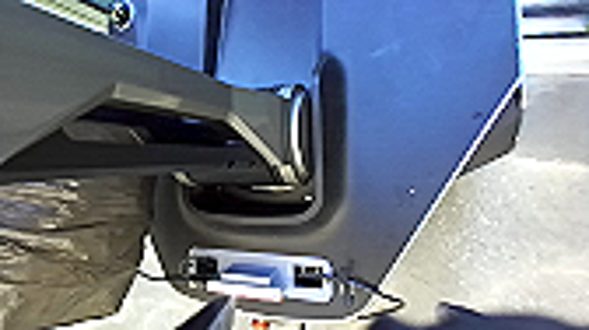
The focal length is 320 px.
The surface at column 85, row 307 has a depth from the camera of 38.5 cm.
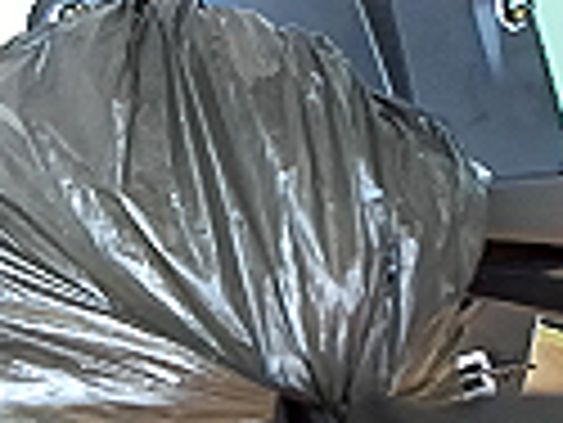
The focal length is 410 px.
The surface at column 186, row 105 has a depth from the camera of 14.3 cm.
